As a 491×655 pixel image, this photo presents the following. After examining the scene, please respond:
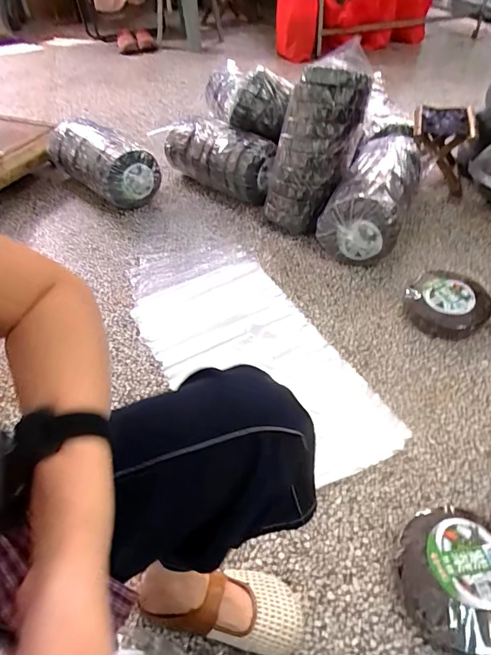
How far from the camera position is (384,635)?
0.63 meters

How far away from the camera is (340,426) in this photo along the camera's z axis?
2.841 ft

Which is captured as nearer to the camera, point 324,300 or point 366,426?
point 366,426

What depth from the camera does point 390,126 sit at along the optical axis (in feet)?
4.73

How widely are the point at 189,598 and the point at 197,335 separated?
0.59 meters

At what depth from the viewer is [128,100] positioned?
219.3cm

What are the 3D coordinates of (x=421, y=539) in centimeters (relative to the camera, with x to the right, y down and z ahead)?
(27.8, 33.5, 66.6)

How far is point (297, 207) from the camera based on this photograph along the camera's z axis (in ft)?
4.11

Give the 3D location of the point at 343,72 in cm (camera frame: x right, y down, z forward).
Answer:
(25.3, -65.9, 109.1)

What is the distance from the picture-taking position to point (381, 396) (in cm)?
91.4

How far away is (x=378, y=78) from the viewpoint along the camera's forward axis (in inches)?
62.84

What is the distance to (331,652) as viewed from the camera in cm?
61.7

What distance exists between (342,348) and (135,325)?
52.2 centimetres

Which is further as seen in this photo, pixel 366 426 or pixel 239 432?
pixel 366 426

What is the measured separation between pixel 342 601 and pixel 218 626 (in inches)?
7.92

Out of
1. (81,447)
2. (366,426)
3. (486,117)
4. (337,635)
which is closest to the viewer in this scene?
(81,447)

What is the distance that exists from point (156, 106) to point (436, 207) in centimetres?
149.4

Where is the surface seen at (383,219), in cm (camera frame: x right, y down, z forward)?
(35.3, -27.9, 108.4)

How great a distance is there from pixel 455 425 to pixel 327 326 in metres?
0.36

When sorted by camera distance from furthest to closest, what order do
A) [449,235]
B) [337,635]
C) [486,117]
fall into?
[486,117] > [449,235] > [337,635]

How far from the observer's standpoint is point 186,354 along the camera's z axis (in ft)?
3.29

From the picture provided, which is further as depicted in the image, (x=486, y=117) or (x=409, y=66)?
(x=409, y=66)

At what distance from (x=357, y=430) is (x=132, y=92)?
2161 mm
